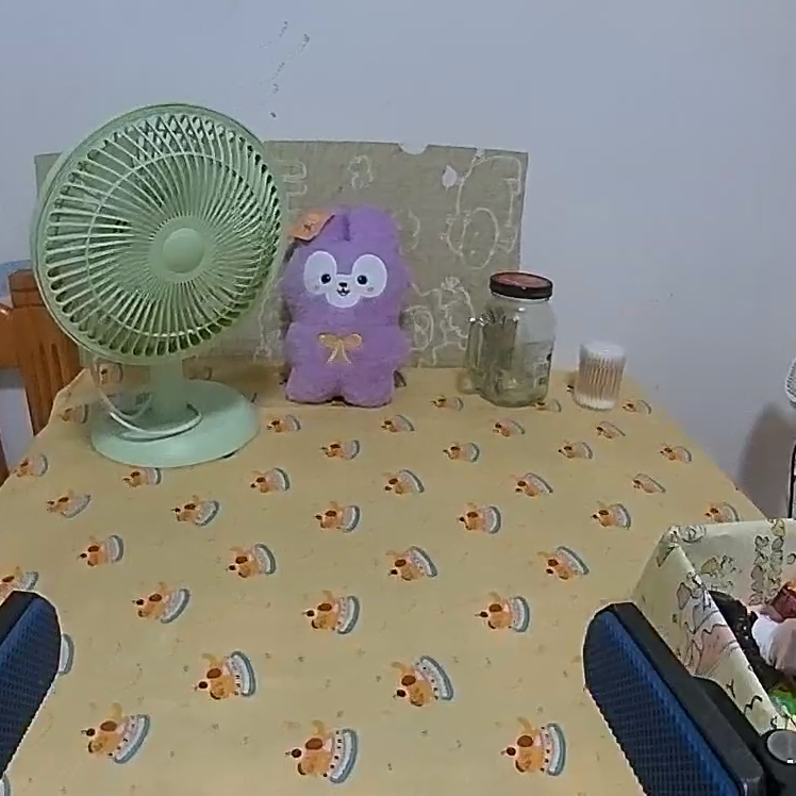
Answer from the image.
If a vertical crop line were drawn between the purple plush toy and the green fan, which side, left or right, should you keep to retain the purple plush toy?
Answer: Right.
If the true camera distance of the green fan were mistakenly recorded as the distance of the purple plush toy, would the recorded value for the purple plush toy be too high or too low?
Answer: Too low.
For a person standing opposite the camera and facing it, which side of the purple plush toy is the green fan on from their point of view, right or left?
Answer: Right.
